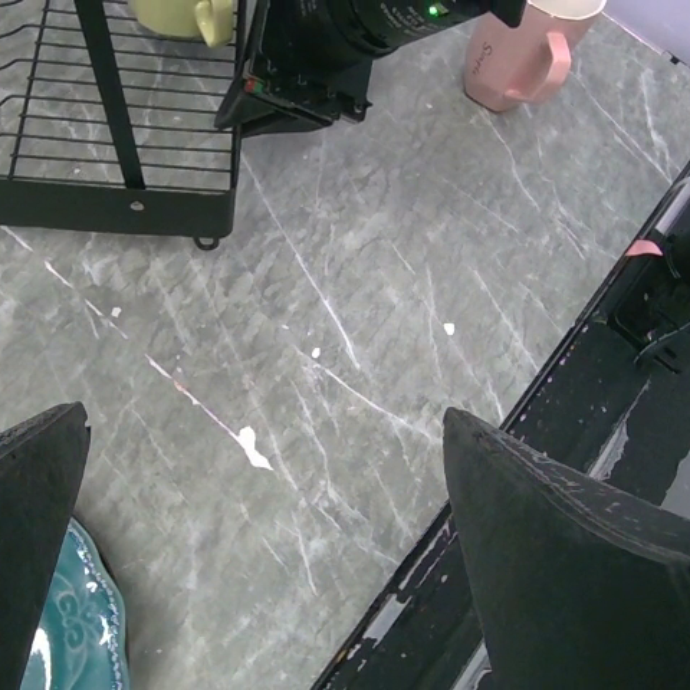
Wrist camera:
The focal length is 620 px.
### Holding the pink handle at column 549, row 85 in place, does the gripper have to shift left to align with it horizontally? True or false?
False.

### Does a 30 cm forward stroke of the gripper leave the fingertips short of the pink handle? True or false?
True.

